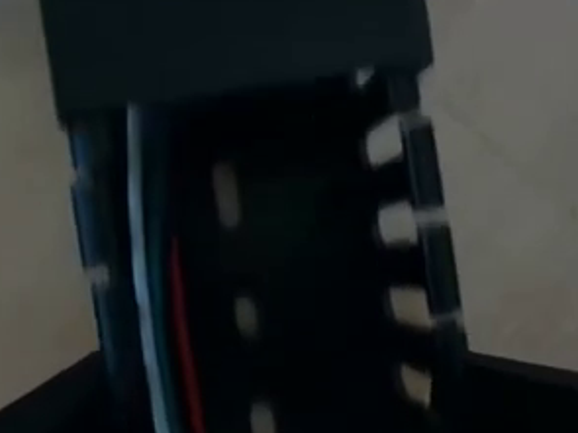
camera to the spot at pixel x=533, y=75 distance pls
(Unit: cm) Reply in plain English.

Roughly 14.2 centimeters.

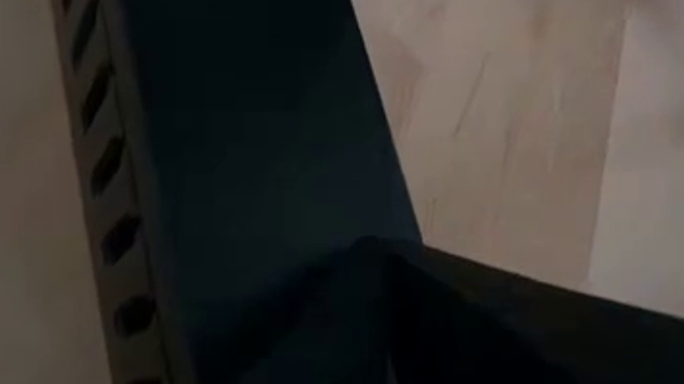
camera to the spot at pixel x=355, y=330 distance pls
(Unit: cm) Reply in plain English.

Roughly 6.5 centimeters.

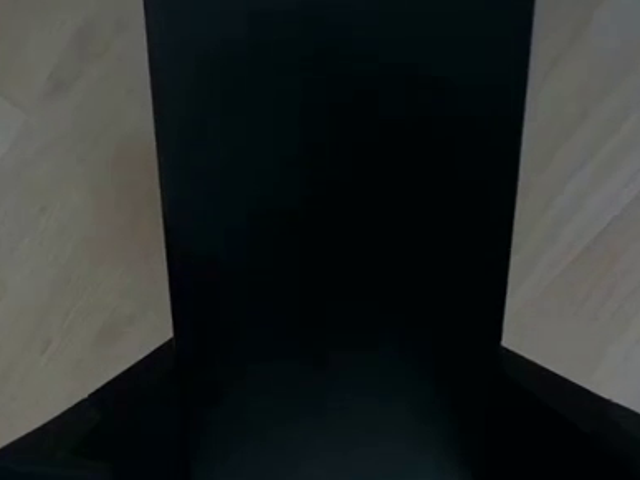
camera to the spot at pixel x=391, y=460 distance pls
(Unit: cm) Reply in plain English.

Roughly 8.0 centimeters.

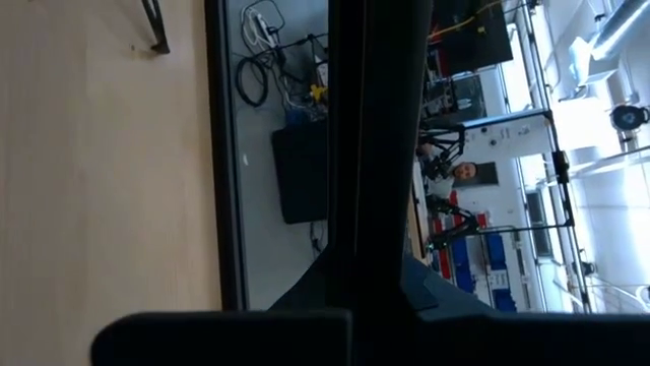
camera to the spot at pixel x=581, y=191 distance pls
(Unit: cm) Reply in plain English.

Roughly 400.4 centimeters.

